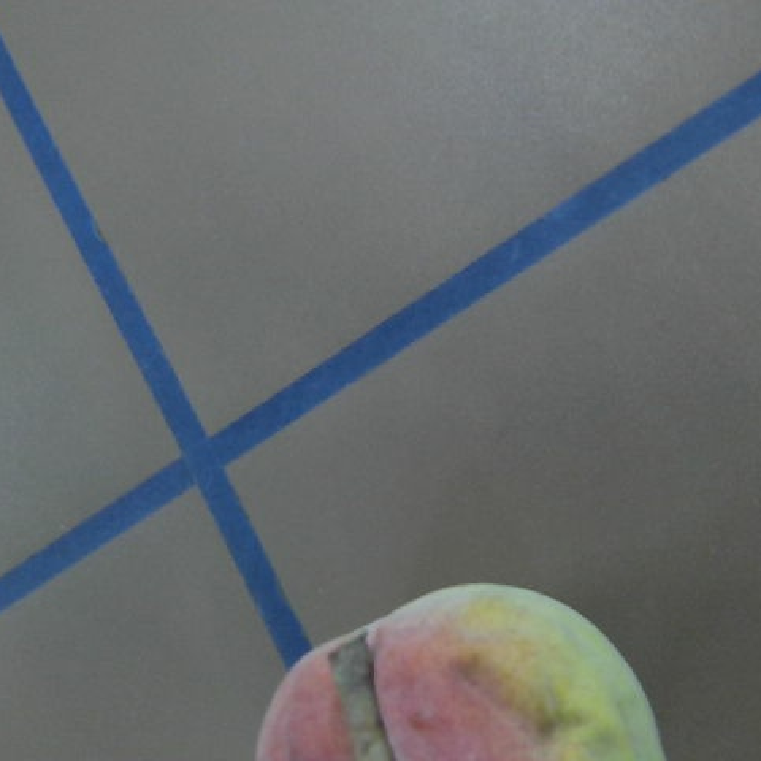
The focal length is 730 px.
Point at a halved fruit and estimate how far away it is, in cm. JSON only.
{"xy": [462, 680], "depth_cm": 13.0}
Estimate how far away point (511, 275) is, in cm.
19.7
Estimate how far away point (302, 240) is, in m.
0.217
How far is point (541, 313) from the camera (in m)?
0.194
